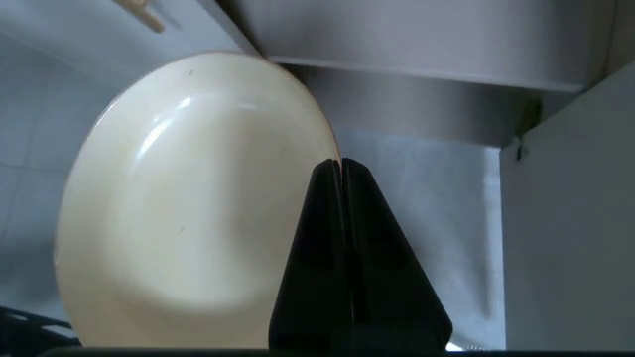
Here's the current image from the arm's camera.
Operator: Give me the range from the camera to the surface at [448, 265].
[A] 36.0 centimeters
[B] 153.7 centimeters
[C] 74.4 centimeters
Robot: [C]
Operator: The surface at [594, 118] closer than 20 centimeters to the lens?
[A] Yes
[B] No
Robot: [B]
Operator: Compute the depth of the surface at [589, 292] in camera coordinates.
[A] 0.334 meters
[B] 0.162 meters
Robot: [A]
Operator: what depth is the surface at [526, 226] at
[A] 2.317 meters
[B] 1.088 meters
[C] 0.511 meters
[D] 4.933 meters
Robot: [C]
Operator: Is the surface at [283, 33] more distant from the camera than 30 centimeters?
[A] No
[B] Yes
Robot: [B]
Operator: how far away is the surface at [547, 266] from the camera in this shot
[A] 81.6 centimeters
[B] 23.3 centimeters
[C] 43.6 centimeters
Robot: [C]
